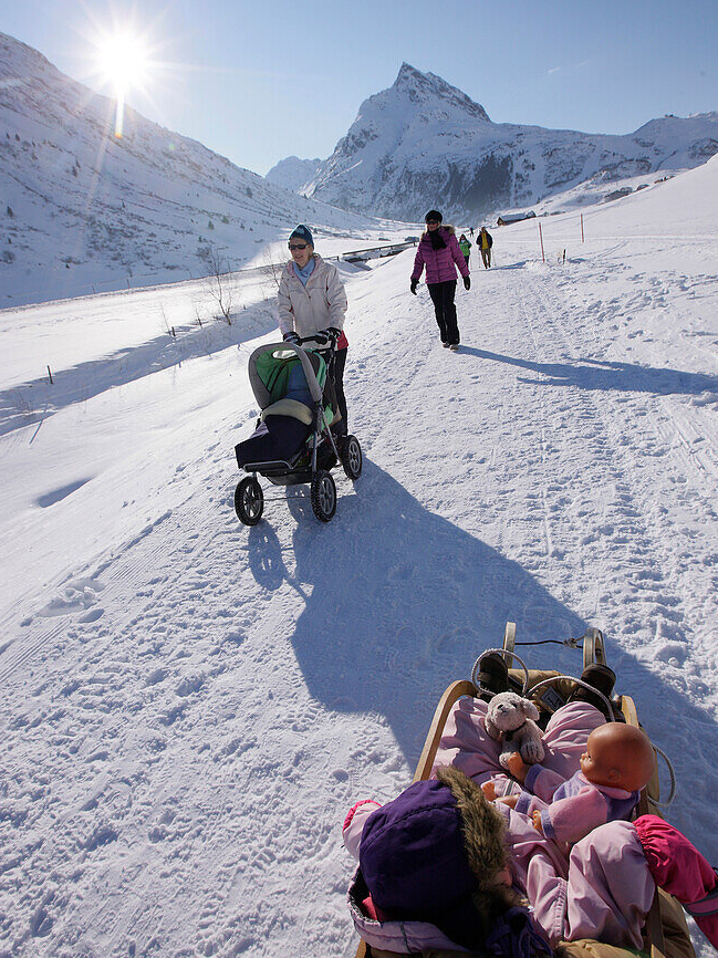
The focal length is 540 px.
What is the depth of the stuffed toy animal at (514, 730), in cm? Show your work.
Edges: (507, 691), (507, 767)
True size ≈ 30.4 cm
Size in the image = 767 - 691 = 76 px
Depth = focal length · true size / size in the image = 540 · 30.4 / 76 = 216.0 cm
